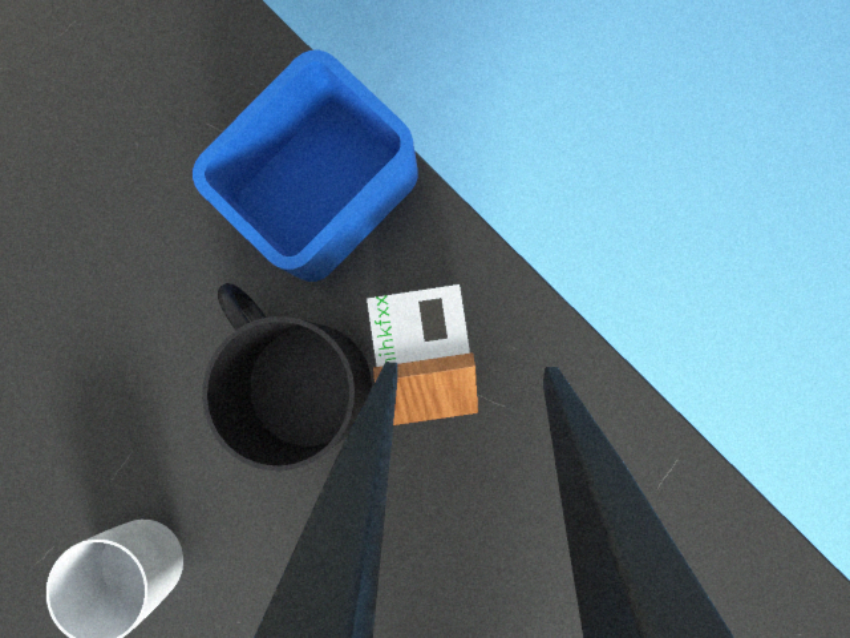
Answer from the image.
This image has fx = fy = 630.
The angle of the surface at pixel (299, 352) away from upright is 90 deg.
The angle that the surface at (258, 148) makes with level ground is 90 deg.
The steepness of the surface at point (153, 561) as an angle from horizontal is 88 deg.
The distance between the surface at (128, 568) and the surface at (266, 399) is 15.2cm.
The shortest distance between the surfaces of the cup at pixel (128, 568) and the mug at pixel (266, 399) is 9.4cm.
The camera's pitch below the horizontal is 86 deg.
